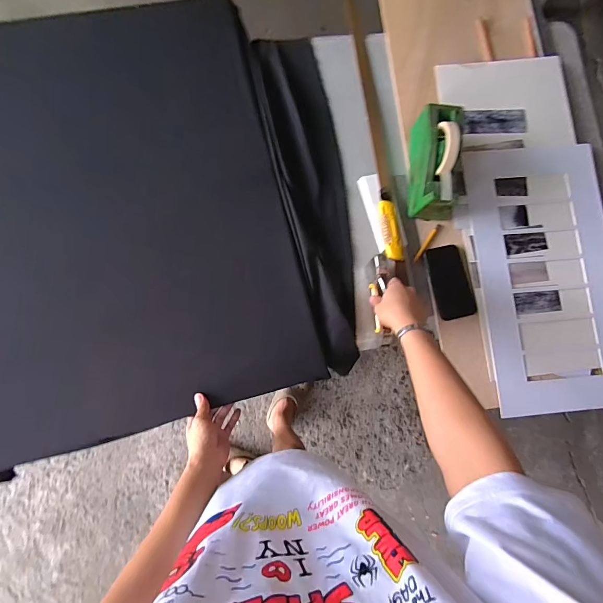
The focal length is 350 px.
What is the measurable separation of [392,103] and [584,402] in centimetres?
73.8

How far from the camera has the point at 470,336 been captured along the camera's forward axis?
71.2 cm

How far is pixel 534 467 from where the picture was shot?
1.521m

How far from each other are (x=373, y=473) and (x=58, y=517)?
3.767 ft

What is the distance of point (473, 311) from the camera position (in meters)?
0.721

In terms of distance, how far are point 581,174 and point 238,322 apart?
2.628 ft

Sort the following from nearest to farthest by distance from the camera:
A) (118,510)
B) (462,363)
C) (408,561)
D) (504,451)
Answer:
1. (408,561)
2. (504,451)
3. (462,363)
4. (118,510)

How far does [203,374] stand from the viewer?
645 mm

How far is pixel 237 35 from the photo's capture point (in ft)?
2.449

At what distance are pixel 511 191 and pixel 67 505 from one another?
5.504 feet

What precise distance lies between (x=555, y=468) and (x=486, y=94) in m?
1.520

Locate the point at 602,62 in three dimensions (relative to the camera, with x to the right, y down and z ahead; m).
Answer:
(1.510, -1.198, 1.773)

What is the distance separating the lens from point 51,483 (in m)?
1.247

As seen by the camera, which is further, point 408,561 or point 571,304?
point 571,304

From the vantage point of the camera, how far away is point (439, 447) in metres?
0.421

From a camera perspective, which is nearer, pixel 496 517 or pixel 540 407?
pixel 496 517

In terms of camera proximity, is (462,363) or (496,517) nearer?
(496,517)

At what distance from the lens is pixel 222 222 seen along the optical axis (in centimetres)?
68.9

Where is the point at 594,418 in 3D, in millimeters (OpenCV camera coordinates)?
(1266, 505, 1524)

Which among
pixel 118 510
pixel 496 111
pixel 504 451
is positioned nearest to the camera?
pixel 504 451

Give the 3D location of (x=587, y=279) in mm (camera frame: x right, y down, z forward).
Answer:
(604, -47, 747)

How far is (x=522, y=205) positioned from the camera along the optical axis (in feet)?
2.529

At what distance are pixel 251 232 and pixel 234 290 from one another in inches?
4.64
